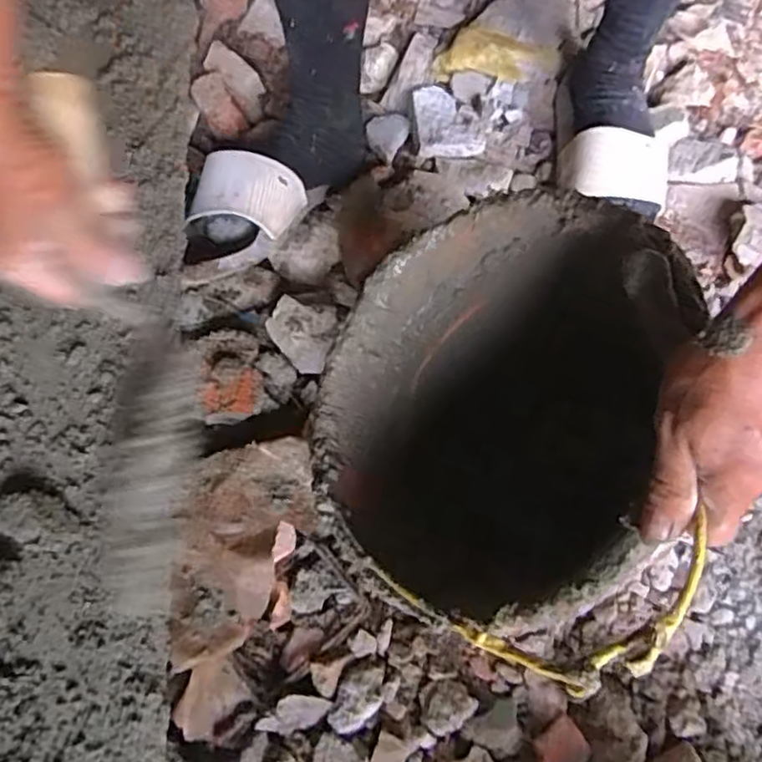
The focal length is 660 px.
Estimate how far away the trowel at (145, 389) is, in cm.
37.1
